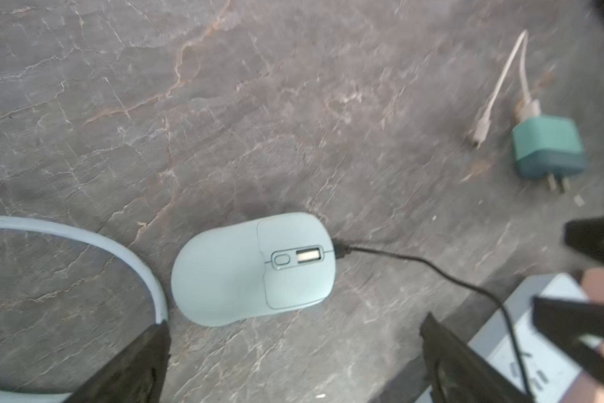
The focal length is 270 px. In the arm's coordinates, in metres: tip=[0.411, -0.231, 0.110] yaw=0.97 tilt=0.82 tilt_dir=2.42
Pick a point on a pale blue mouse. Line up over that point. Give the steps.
Pale blue mouse: pixel (244, 268)
Spot straight below the gripper: (278, 314)
Error right in the image ~ -0.022 m
Error up in the image ~ 0.025 m
Image right, in the arm's axes = (cos(yaw), sin(yaw)) = (cos(0.97), sin(0.97)) = (0.565, 0.825)
Image up, in the arm's axes = (-sin(yaw), cos(yaw)) = (-0.825, 0.565)
Move = error right * image right + error up * image up = -0.022 * (0.565, 0.825) + 0.025 * (-0.825, 0.565) = (-0.033, -0.004) m
New position = tip + move = (0.411, -0.231) + (-0.033, -0.004) = (0.378, -0.235) m
Distance to move = sqrt((-0.033)**2 + (-0.004)**2) = 0.033 m
Lined up before moving (within 0.02 m)? 0.033 >= 0.02, so no
